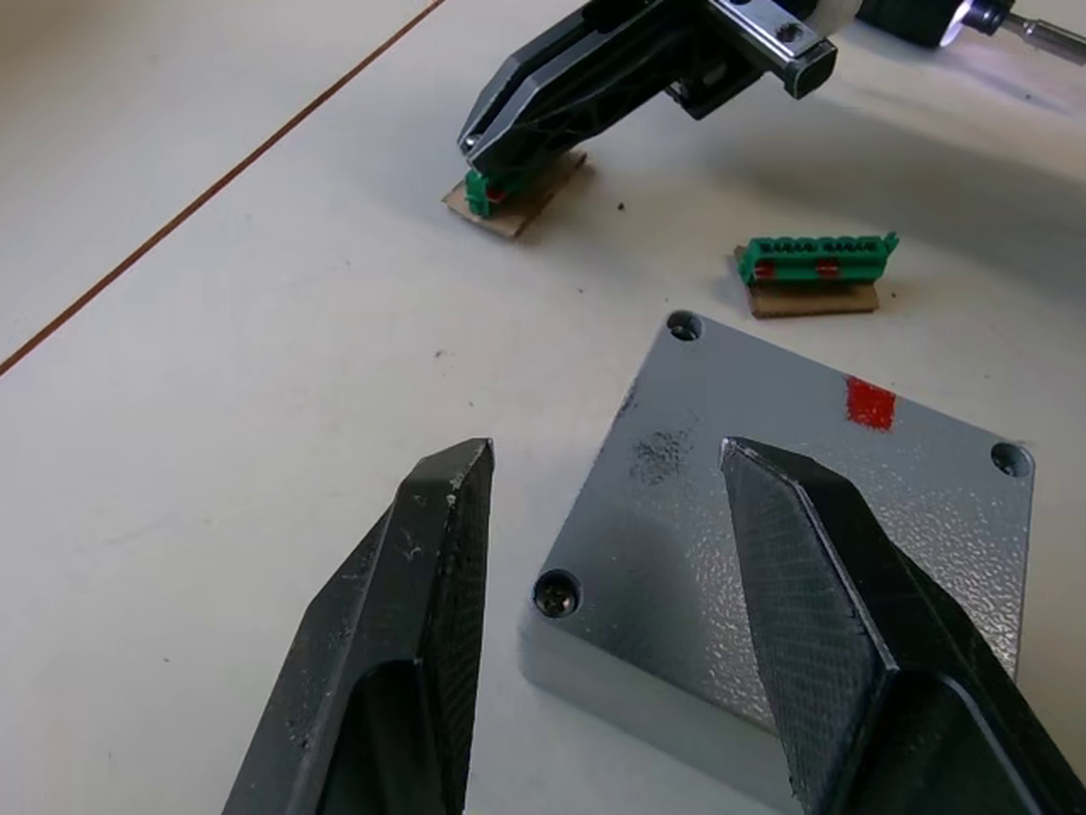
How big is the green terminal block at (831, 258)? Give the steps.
Actual size ≈ 4.6 cm
Endpoints: (740, 262), (887, 257)
Size in pixels = √((887 − 740)² + (262 − 257)²) = 147 px
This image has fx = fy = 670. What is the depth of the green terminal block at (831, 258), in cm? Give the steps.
Depth = focal length × actual size ÷ size in pixels = 670 × 4.6 ÷ 147 = 21.0 cm
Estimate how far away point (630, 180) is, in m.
0.244
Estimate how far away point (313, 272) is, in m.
0.211
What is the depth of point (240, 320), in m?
0.199
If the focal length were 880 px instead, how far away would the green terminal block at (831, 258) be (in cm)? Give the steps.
Depth = focal length × actual size ÷ size in pixels = 880 × 4.6 ÷ 147 = 27.5 cm
